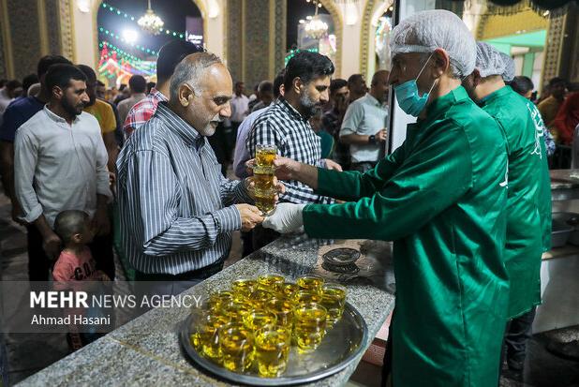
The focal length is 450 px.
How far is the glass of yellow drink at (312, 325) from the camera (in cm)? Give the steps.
Endpoints: (310, 302), (310, 351)
Actual span: about 14.1 cm
Span in the image = 351 - 302 = 49 px
Depth = focal length * actual span / span in the image = 450 * 14.1 / 49 = 129.5 cm
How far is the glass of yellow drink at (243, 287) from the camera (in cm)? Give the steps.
Endpoints: (231, 286), (255, 286)
Actual span: about 8.2 cm
Span in the image = 255 - 231 = 24 px
Depth = focal length * actual span / span in the image = 450 * 8.2 / 24 = 153.7 cm
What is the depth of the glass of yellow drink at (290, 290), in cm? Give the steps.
Endpoints: (281, 290), (298, 290)
Actual span: about 5.8 cm
Span in the image = 298 - 281 = 17 px
Depth = focal length * actual span / span in the image = 450 * 5.8 / 17 = 153.5 cm
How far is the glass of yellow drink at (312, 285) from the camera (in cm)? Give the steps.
Endpoints: (296, 280), (323, 285)
Actual span: about 9.4 cm
Span in the image = sqrt((323 - 296)^2 + (285 - 280)^2) = 27 px
Depth = focal length * actual span / span in the image = 450 * 9.4 / 27 = 156.7 cm
